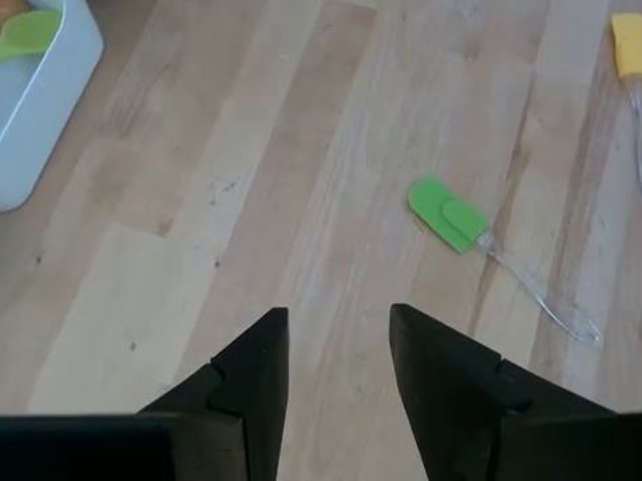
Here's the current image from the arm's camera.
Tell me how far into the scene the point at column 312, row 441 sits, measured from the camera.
294mm

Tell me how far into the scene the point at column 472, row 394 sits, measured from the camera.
66mm

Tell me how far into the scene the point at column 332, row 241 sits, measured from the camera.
330mm

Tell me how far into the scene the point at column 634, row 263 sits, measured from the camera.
335mm

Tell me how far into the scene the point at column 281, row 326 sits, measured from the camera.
92mm

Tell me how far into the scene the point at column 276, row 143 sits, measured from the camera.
349mm

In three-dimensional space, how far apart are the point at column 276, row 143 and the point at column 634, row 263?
287mm

